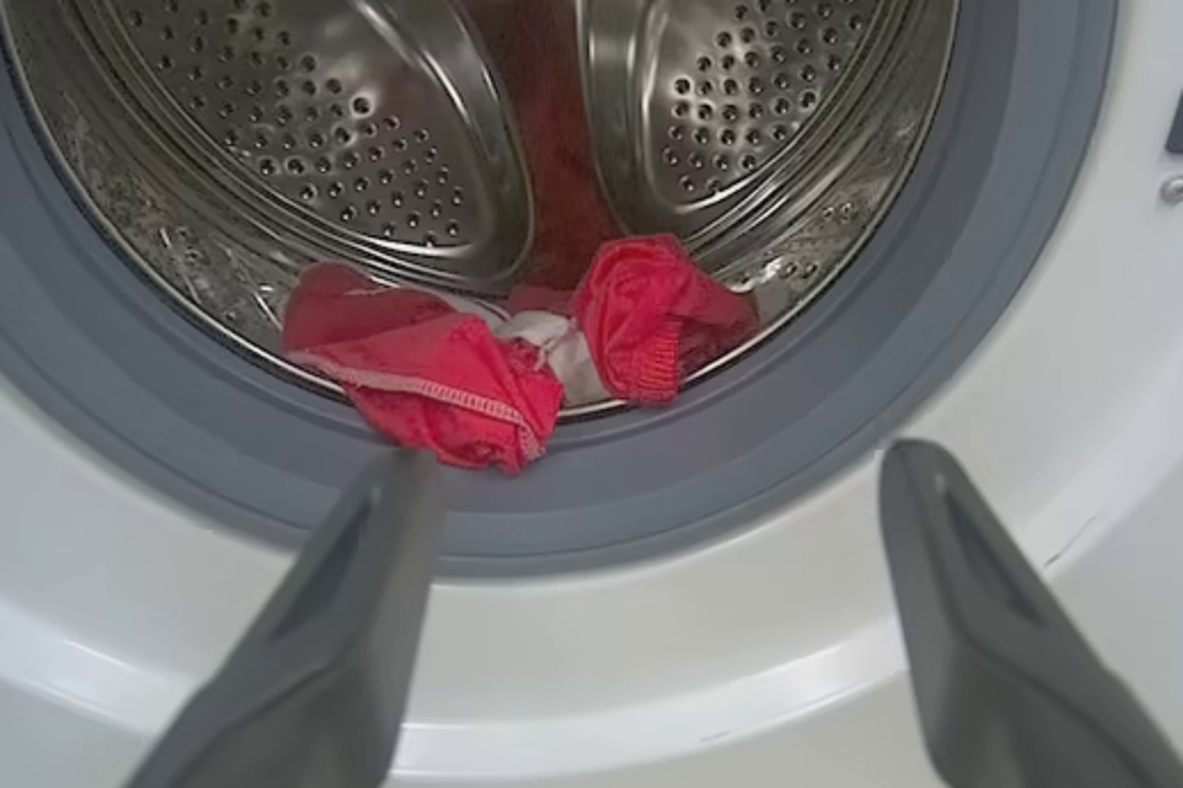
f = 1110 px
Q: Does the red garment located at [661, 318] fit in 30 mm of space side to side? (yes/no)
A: No
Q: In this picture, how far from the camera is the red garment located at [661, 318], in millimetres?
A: That's 418 mm.
